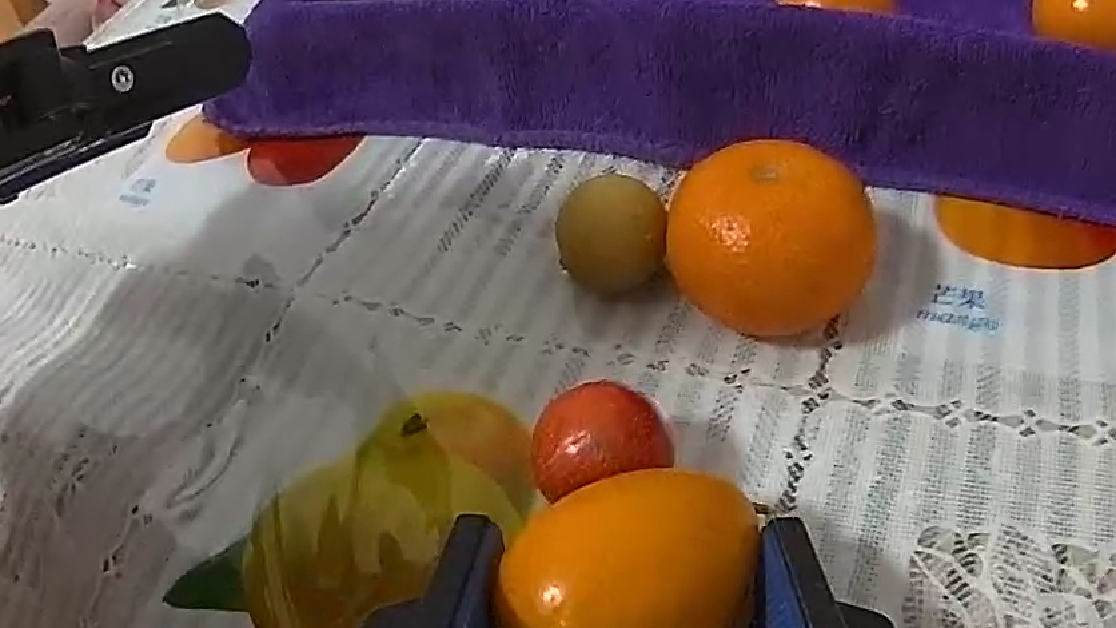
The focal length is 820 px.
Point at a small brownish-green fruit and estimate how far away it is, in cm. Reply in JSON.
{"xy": [610, 230], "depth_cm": 16.1}
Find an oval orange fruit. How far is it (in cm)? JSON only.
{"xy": [628, 604], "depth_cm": 10.1}
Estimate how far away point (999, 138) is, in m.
0.163
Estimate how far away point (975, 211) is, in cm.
17.3
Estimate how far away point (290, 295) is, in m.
0.191
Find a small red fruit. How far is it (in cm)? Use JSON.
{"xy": [601, 437], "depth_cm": 13.0}
